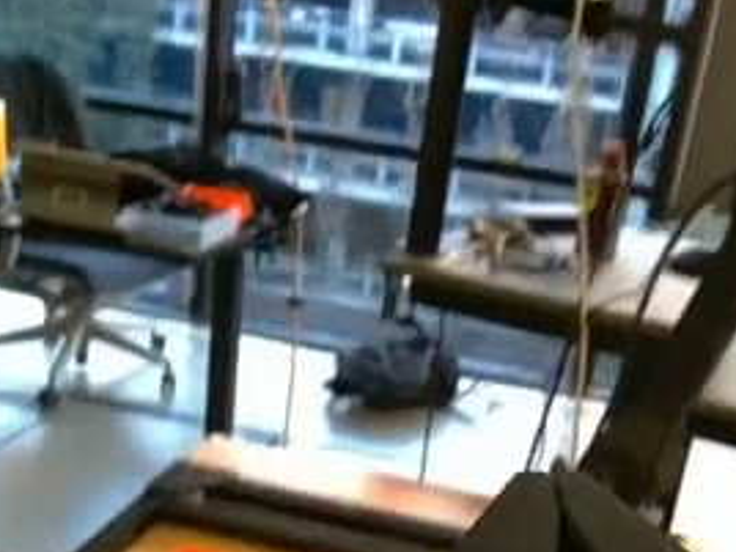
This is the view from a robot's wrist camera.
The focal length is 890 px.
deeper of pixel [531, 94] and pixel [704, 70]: pixel [531, 94]
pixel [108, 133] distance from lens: 3.91m
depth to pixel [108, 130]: 3.91m
